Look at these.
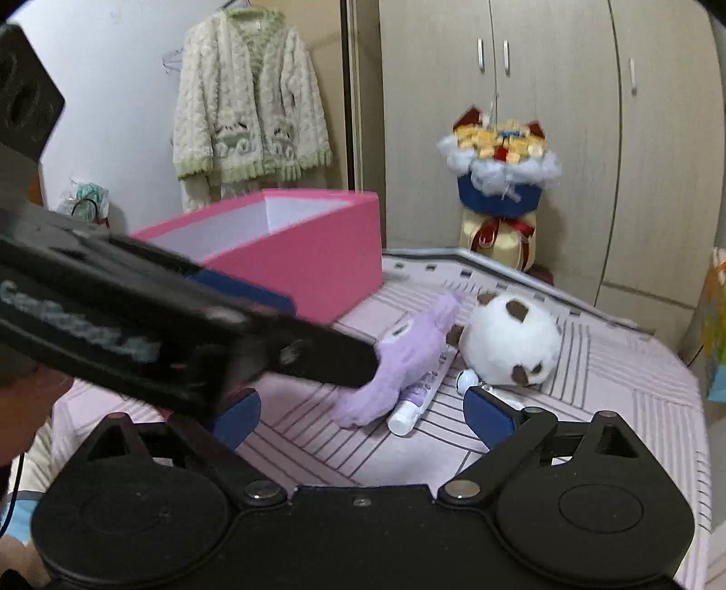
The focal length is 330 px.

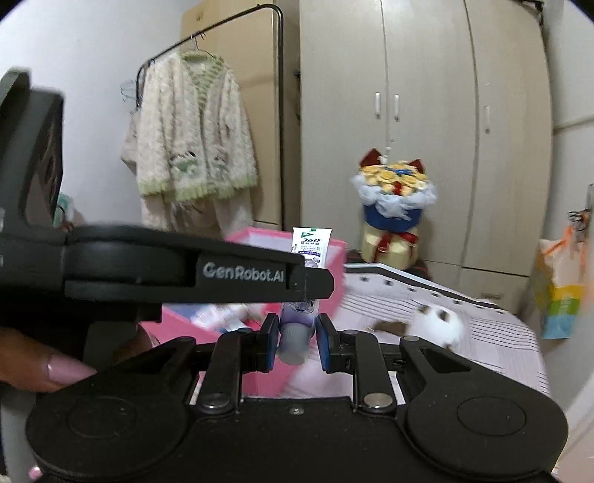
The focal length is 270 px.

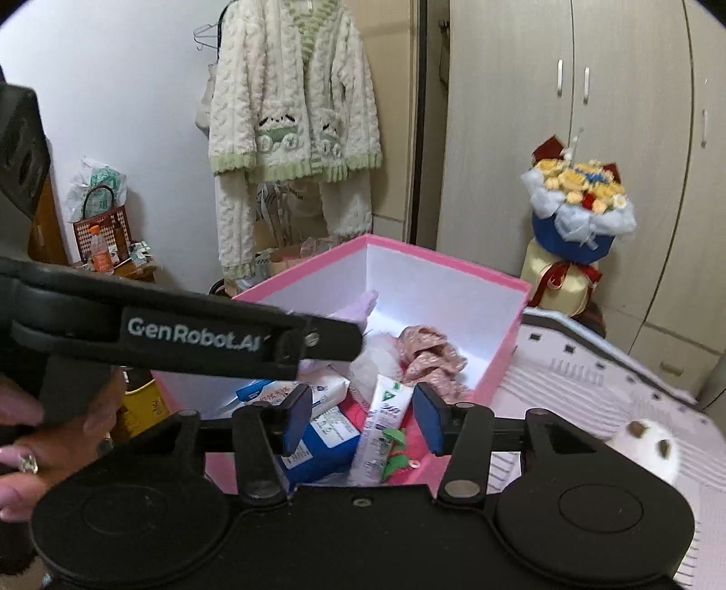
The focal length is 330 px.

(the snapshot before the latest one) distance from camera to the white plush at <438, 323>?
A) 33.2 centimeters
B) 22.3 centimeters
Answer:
A
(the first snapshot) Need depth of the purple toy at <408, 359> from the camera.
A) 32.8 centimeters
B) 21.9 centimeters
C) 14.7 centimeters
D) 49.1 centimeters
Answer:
B
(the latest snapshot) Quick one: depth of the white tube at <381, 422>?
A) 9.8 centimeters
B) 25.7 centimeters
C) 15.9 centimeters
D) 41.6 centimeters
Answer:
B
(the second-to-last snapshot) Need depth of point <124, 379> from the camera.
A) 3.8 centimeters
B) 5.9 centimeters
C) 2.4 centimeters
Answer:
B
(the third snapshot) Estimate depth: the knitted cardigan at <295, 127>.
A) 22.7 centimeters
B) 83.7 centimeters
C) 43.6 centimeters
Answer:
B
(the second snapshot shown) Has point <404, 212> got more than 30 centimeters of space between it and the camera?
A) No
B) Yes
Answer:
B
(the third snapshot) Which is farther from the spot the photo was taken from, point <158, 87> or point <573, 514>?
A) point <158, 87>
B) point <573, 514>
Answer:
A
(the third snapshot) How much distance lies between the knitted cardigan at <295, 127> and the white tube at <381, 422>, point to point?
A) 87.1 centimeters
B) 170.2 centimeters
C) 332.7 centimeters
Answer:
A
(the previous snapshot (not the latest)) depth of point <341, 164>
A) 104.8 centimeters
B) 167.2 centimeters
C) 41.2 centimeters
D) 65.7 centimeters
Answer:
A
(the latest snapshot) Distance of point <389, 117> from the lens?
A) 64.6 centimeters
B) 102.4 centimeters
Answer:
B
